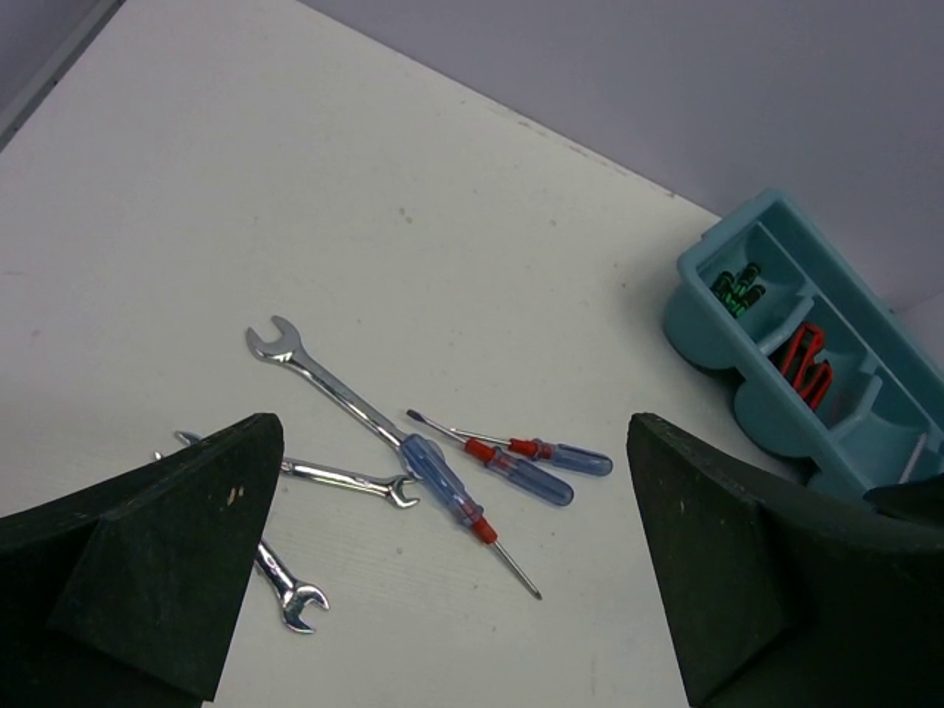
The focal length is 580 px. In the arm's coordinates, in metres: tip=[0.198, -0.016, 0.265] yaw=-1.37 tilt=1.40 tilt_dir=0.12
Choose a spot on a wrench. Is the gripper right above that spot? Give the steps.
Wrench: pixel (388, 487)
Where the gripper would land: (289, 574)
Offset right in the image ~ 0.062 m
Offset up in the image ~ 0.066 m
Image right, in the arm's axes = (cos(yaw), sin(yaw)) = (cos(-1.37), sin(-1.37)) = (0.199, -0.980)
Image up, in the arm's axes = (-sin(yaw), cos(yaw)) = (0.980, 0.199)
Move = offset right * image right + offset up * image up = 0.062 * (0.199, -0.980) + 0.066 * (0.980, 0.199) = (0.077, -0.048) m
New position = tip + move = (0.198, -0.016) + (0.077, -0.048) = (0.275, -0.064) m
Distance to move = sqrt(0.077**2 + (-0.048)**2) = 0.091 m
Lined up (within 0.02 m)? 0.091 >= 0.02, so no
